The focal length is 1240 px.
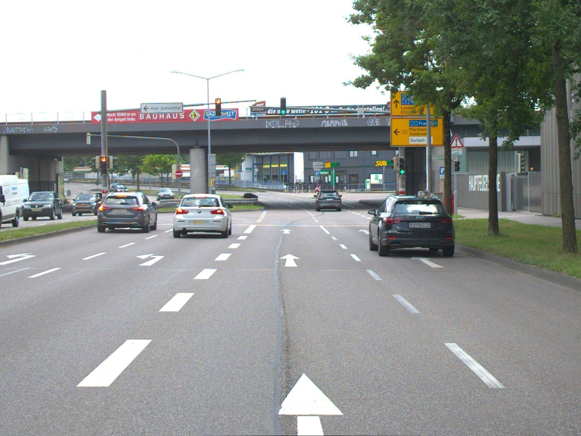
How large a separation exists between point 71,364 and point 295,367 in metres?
1.97

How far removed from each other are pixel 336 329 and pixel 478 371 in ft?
10.8

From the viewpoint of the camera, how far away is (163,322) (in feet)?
47.2

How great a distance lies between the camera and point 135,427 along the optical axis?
806 cm

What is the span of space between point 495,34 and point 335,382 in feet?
67.7

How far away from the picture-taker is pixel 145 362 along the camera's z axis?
36.4 feet

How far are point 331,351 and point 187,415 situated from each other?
361 centimetres

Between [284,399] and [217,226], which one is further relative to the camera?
[217,226]

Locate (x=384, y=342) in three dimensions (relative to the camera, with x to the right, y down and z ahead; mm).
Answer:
(959, 1265, 12771)

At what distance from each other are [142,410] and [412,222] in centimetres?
1970

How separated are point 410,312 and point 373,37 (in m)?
32.7

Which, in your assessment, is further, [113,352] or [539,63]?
[539,63]

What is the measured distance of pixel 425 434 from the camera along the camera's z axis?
783cm

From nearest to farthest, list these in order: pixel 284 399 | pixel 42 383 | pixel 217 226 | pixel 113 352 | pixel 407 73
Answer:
pixel 284 399 < pixel 42 383 < pixel 113 352 < pixel 217 226 < pixel 407 73

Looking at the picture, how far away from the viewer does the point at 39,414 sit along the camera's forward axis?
27.7 ft

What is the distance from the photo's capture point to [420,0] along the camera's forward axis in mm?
26116

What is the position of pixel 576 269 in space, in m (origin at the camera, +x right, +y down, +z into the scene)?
(5.04, 0.89, 21.87)

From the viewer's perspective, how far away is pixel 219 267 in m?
24.4

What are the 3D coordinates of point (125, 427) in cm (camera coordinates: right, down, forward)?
(-107, 135, 813)

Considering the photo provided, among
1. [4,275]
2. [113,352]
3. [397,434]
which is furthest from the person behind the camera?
[4,275]

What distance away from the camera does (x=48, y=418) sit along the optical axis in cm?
833

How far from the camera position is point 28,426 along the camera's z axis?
8.00 m

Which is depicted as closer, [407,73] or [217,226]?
[217,226]
